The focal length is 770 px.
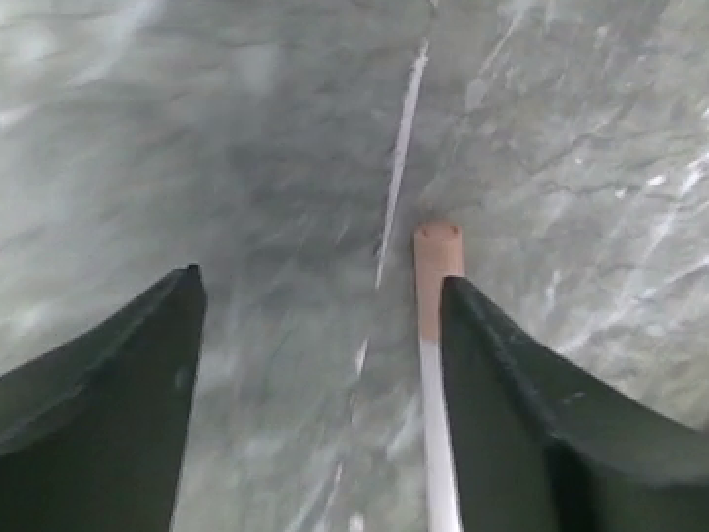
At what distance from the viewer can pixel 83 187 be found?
6.42 inches

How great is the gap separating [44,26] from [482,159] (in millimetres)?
106

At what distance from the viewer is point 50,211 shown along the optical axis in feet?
0.535

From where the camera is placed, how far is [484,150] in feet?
0.628

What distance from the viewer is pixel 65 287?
171 millimetres

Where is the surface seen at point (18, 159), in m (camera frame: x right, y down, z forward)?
(-0.069, -0.022, 0.156)

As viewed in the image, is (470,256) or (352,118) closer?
(352,118)

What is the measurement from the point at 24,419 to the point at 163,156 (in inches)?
3.79

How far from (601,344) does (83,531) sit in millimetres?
180

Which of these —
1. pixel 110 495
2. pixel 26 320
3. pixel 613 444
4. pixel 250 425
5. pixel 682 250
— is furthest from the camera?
pixel 682 250

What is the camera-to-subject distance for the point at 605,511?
51mm

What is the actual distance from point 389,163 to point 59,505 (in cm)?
12.3

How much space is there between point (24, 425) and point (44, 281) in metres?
0.100

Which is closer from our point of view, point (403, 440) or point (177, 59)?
point (177, 59)

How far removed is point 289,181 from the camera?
178mm

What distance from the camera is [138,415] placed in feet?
0.339

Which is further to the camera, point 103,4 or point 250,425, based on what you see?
point 250,425

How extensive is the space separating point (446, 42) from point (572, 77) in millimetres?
37

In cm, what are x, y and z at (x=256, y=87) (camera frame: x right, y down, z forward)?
(-2.2, -3.9, 16.6)

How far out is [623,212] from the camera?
214mm

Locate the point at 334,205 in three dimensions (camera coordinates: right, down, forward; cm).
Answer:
(-0.5, -1.5, 18.4)

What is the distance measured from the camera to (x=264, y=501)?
0.704 feet

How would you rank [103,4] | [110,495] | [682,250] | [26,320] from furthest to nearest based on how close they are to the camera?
[682,250] → [26,320] → [103,4] → [110,495]
